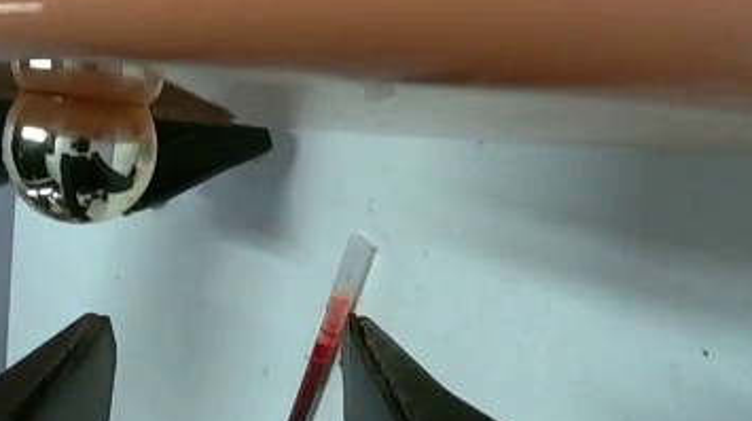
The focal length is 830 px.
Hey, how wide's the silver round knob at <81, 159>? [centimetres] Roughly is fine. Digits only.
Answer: 2
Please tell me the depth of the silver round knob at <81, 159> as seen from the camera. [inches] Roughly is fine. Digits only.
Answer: 5
